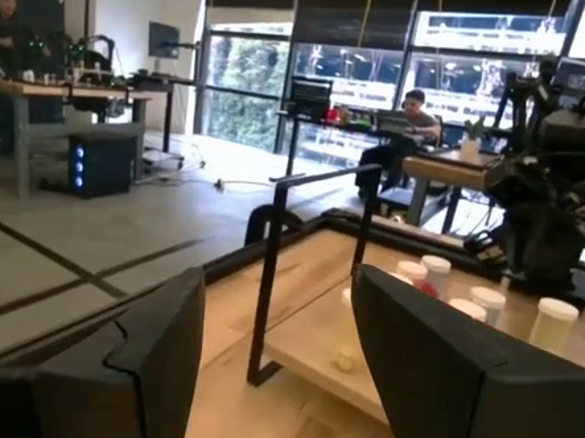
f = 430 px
L/R of the white cap at (555, 308) w.r.t. gripper - right
forward fingertip travel left to the white cap at (555, 308) - 8.0 inches
wrist cam up-down from the gripper axis to the white cap at (555, 308) - 5.4 inches down
